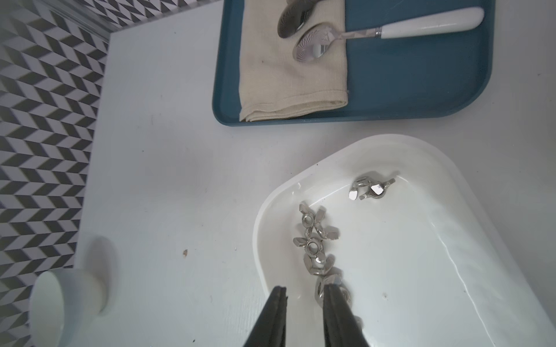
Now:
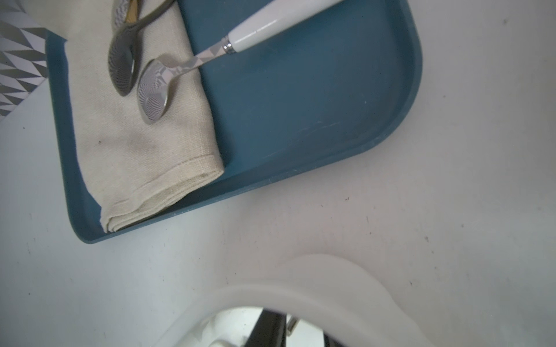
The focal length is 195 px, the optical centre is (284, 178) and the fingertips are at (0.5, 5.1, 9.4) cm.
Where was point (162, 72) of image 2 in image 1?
[328, 33]
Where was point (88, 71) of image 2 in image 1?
[260, 12]
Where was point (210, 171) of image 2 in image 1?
[342, 100]
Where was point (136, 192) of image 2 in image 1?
[284, 99]
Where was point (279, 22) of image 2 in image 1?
[416, 31]
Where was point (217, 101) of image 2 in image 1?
[351, 63]
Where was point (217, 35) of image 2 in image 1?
[363, 22]
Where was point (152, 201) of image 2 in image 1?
[289, 109]
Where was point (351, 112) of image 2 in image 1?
[436, 94]
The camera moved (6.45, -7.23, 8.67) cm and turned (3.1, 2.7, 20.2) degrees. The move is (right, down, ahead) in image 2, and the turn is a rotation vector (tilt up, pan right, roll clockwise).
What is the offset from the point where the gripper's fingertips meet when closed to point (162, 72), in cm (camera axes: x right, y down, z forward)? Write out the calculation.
Same point in image 1: (328, 33)
Lens distortion: small
Without the rotation = (328, 33) rotated by (-3.1, -2.7, -20.2) degrees = (269, 45)
Disparity in x = 269 - 162 = 107 px
Pixels from centre = 269 - 284 = -15 px
Depth = (focal length * move right - pixels from centre * move ahead) / disparity = (195 * 6.45 - (-15) * 8.67) / 107 = (1257.75 - (-130.05)) / 107 = 1387.8 / 107 = 13.0 cm
Right of the camera: about -8.2 cm
Down from the camera: about -6.6 cm
From the fingertips = (right, down, depth) - fingertips = (-8.2, -6.6, 13.0) - (0.5, 5.1, 9.4) = (-8.7, -11.7, 3.6) cm
Between the fingers? no
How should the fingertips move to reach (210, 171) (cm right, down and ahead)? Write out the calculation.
Same point in image 1: (342, 100)
Lens distortion: small
Without the rotation = (342, 100) rotated by (-3.1, -2.7, -20.2) degrees = (304, 99)
Disparity in x = 304 - 210 = 94 px
Pixels from centre = 304 - 284 = 20 px
Depth = (focal length * move right - pixels from centre * move ahead) / disparity = (195 * 6.45 - 20 * 8.67) / 94 = (1257.75 - 173.4) / 94 = 1084.35 / 94 = 11.5 cm
Right of the camera = (x - centre x) * depth / focal length = (210 - 284) * 11.5 / 195 = -4.4 cm
Down from the camera = (y - centre y) * depth / focal length = (171 - 178) * 11.5 / 195 = -0.4 cm
From the fingertips = (right, down, depth) - fingertips = (-4.4, -0.4, 11.5) - (0.5, 5.1, 9.4) = (-4.9, -5.5, 2.1) cm
Between the fingers? no
